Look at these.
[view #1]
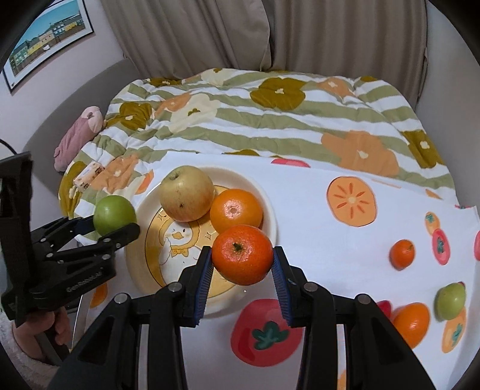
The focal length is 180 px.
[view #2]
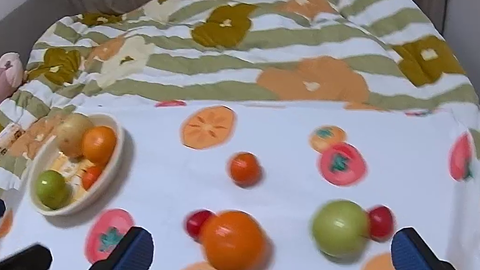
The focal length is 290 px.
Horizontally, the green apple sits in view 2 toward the right.
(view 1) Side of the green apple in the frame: left.
